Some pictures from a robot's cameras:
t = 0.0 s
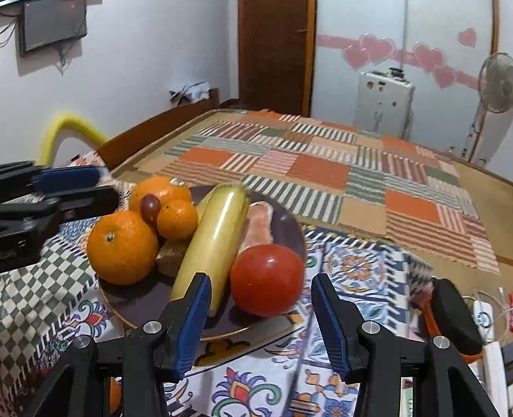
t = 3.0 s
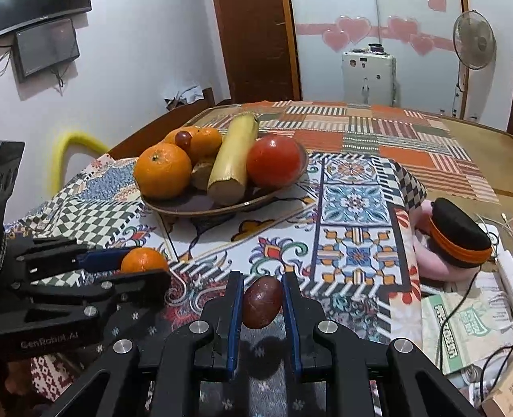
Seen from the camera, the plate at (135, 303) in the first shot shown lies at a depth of 17 cm.
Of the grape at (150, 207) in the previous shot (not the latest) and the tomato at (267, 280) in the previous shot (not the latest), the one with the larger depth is the grape.
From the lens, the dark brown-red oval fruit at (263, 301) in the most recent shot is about 11 cm away.
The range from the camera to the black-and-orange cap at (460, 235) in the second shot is 27 cm.
